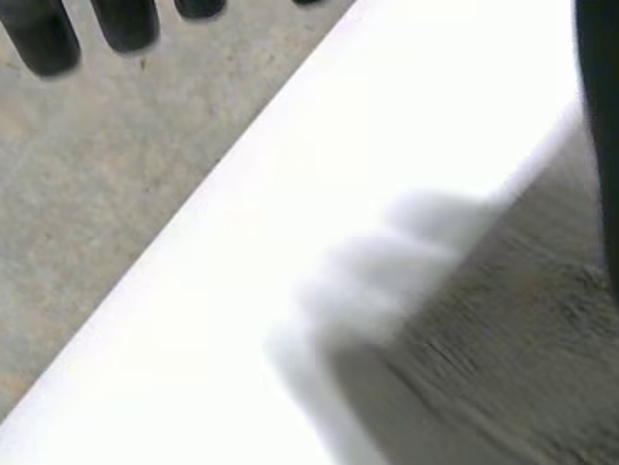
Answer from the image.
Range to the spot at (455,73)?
~335 millimetres

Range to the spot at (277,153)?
~469 millimetres

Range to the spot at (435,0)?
~418 millimetres

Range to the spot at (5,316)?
~530 millimetres

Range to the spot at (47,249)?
~531 millimetres

